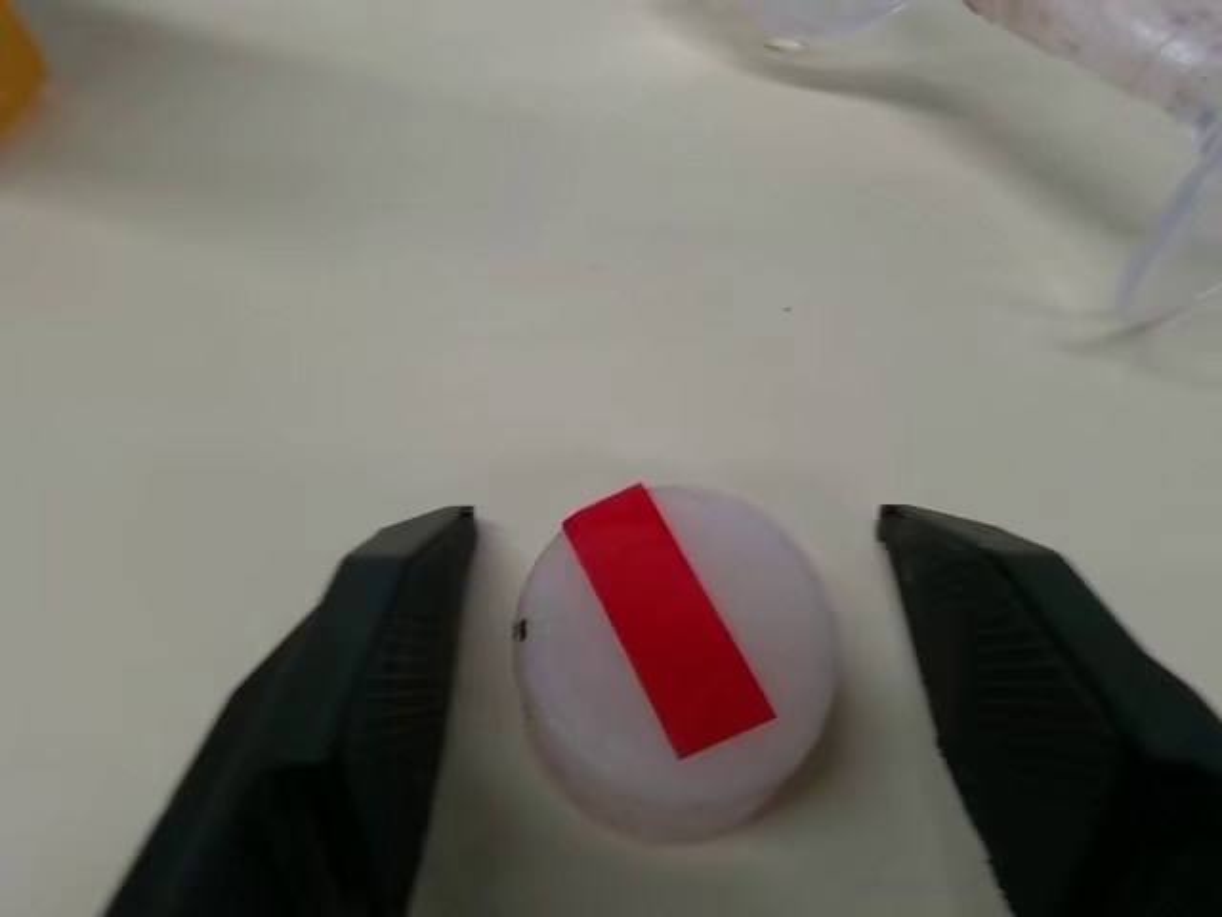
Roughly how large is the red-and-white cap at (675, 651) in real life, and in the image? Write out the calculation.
Real size ≈ 4.0 cm
Edges: (552, 775), (788, 538)
Size in pixels = √((788 - 552)² + (775 - 538)²) = 334 px
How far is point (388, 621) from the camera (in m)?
0.068
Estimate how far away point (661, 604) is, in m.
0.085
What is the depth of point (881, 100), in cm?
16.9
